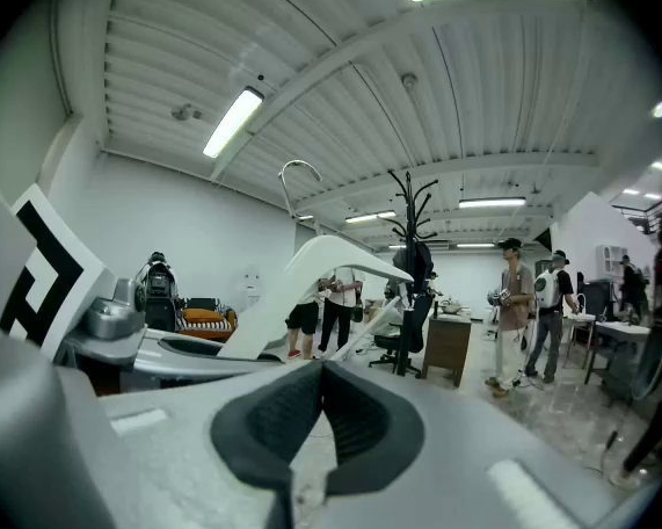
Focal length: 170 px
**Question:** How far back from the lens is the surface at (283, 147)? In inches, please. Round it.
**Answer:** ~93 in.

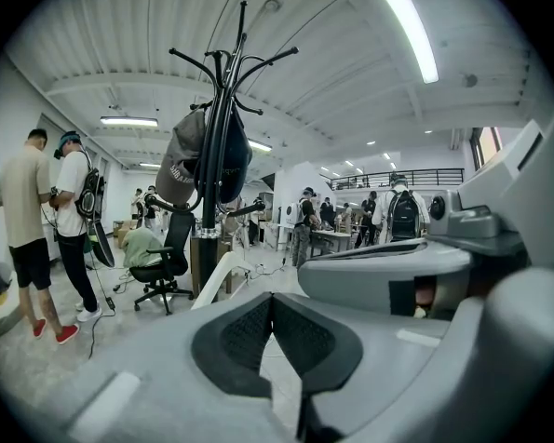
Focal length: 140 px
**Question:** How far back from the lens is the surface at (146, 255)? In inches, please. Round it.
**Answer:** ~44 in.

